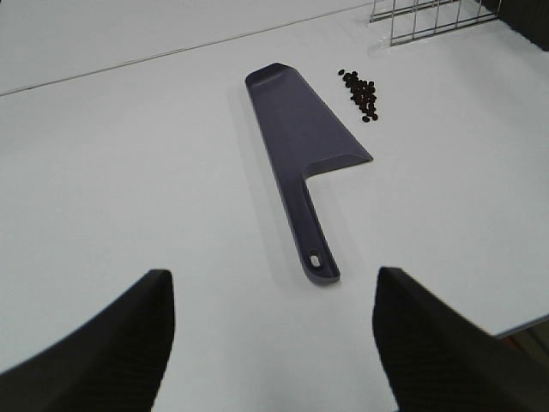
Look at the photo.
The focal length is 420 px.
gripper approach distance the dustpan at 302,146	40.2 centimeters
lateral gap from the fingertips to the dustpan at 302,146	right 4.2 centimeters
